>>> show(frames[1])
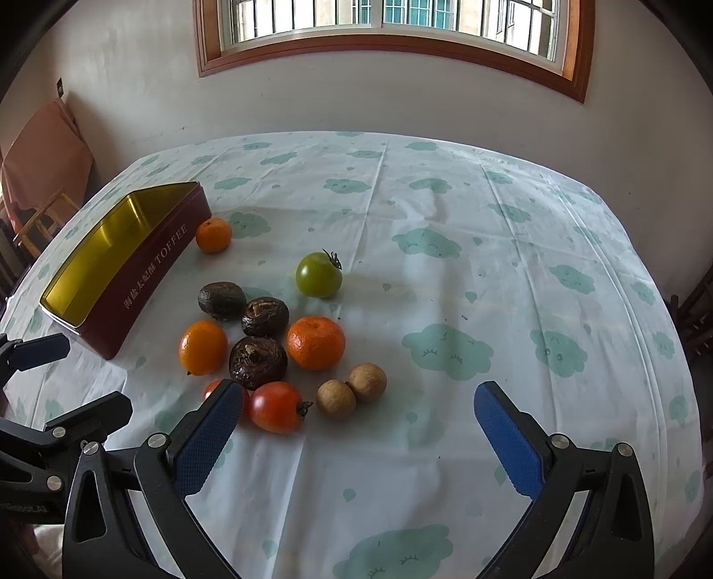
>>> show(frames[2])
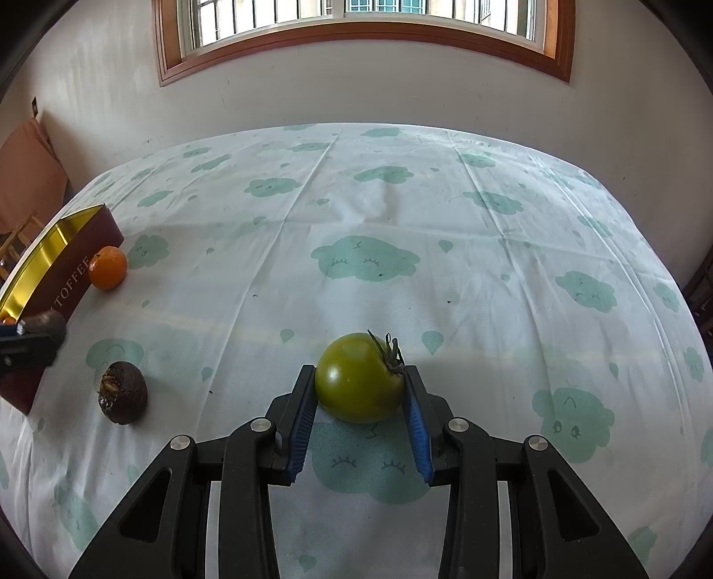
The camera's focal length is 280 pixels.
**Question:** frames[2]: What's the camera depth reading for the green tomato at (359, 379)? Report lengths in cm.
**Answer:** approx. 9.7 cm

